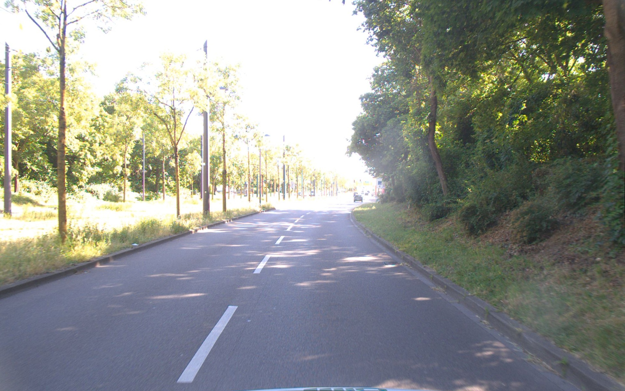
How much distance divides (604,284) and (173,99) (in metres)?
17.0

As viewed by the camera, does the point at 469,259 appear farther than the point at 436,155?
No

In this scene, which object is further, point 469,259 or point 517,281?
point 469,259

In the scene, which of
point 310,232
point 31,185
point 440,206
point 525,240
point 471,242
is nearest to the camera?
point 525,240

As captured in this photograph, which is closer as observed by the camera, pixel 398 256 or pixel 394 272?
pixel 394 272

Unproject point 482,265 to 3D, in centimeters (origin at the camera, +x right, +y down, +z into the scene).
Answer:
(297, 124, 945)

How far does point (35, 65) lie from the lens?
2959 centimetres

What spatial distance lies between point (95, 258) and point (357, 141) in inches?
1301

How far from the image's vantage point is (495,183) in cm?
1470

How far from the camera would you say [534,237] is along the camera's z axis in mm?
10051

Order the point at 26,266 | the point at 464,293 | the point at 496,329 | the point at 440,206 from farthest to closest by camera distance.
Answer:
the point at 440,206 > the point at 26,266 > the point at 464,293 > the point at 496,329

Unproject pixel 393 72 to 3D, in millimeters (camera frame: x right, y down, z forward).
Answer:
(2754, -4138, 19127)

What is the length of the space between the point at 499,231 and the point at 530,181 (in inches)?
89.9

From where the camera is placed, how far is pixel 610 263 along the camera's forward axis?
7.29m

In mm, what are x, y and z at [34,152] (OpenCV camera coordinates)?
(-25912, -3515, 48183)

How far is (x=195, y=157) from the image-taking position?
6245 centimetres

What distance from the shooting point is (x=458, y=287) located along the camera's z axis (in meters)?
8.23

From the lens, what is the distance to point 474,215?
1322 cm

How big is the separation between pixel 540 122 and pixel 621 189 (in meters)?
12.9

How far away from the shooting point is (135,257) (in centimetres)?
1211

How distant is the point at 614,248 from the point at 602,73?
7.30 m

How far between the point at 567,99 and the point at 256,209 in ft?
82.8

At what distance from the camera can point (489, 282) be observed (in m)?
8.01
